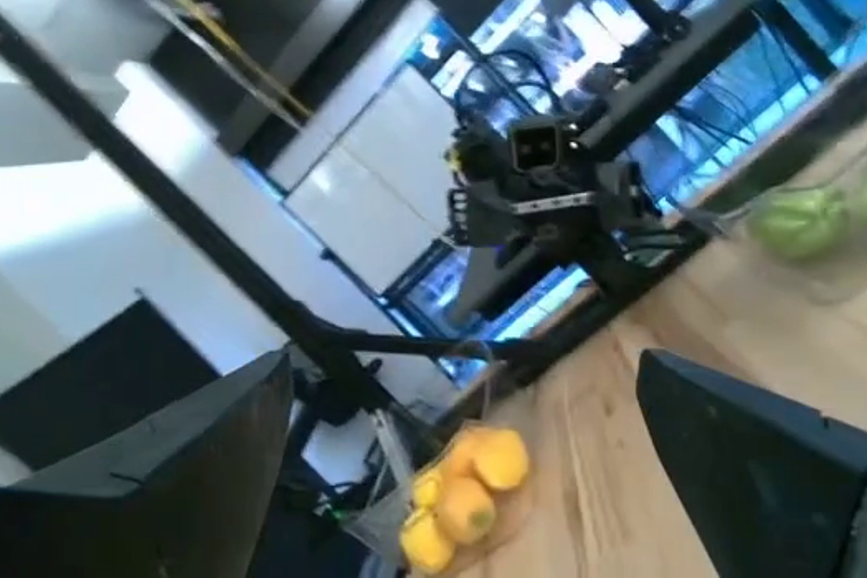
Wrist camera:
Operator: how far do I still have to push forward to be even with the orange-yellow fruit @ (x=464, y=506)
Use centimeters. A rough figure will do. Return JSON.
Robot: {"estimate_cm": 30}
